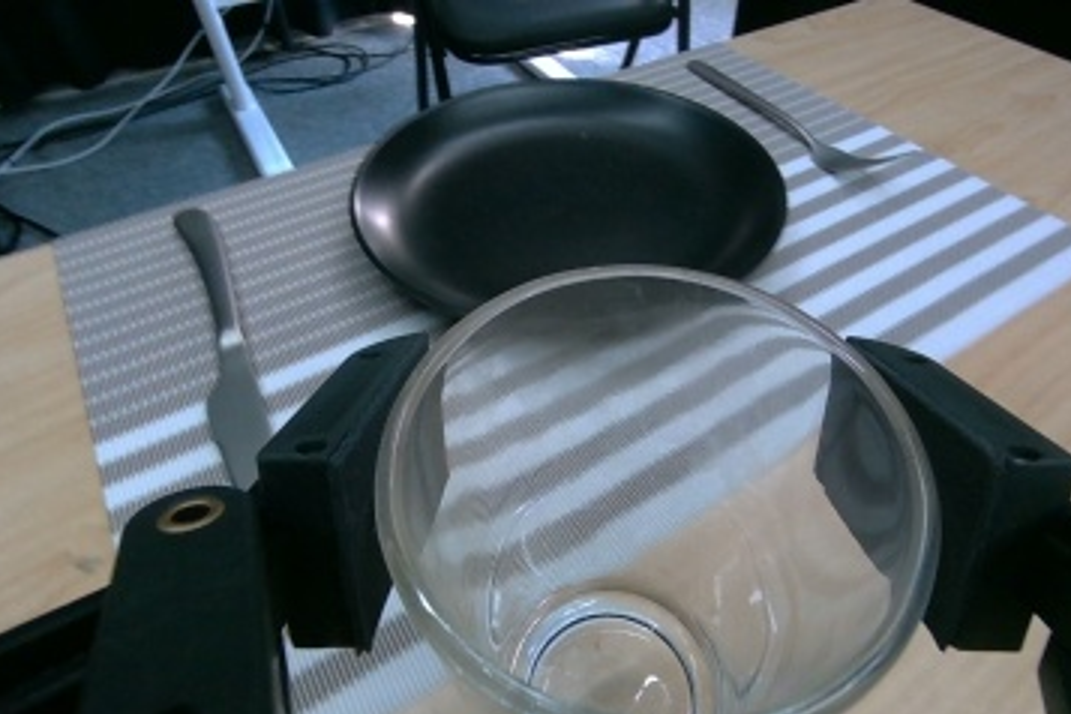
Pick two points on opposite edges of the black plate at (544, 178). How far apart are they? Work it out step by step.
Physical size ≈ 21.0 cm
Edges: (352, 216), (771, 161)
Apparent size = √((771 − 352)² + (216 − 161)²) = 423 px
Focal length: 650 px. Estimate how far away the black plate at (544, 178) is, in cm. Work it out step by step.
Depth = focal length × physical size ÷ apparent size = 650 × 21.0 ÷ 423 = 32.3 cm
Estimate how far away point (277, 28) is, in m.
1.743
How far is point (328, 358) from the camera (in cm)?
27.8
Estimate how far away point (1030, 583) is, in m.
0.072
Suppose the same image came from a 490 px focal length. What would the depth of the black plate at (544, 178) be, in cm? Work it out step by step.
Depth = focal length × physical size ÷ apparent size = 490 × 21.0 ÷ 423 = 24.3 cm
